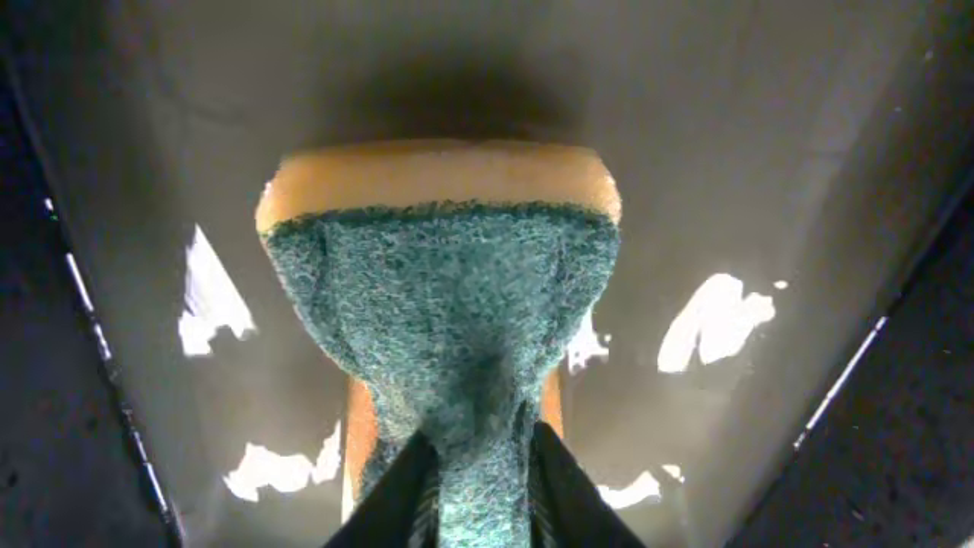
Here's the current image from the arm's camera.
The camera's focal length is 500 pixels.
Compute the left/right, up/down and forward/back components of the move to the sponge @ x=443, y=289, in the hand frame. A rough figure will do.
Left 0.01 m, up 0.04 m, back 0.00 m.

